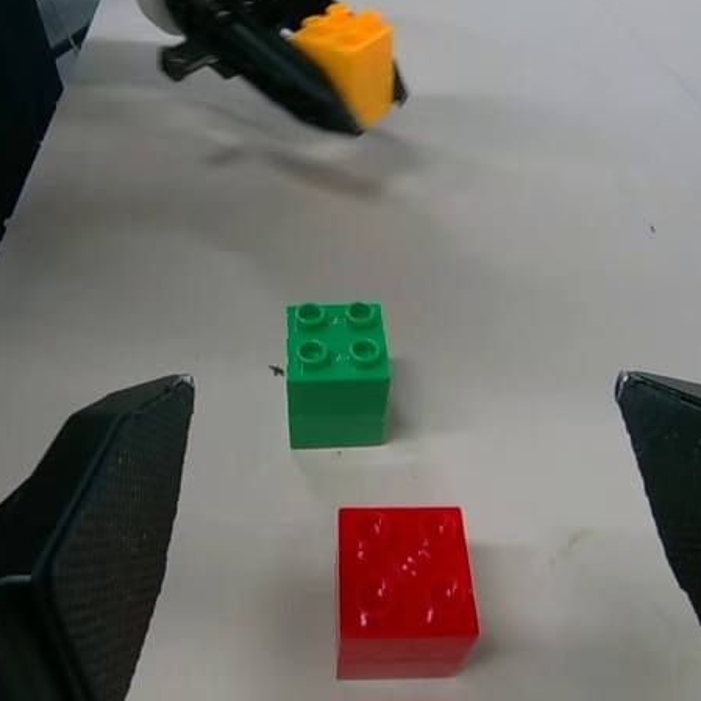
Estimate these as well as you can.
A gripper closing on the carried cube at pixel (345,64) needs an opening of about 51 mm.
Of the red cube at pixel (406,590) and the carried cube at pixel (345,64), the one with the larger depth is the carried cube.
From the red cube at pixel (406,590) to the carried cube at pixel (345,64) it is 213 mm.
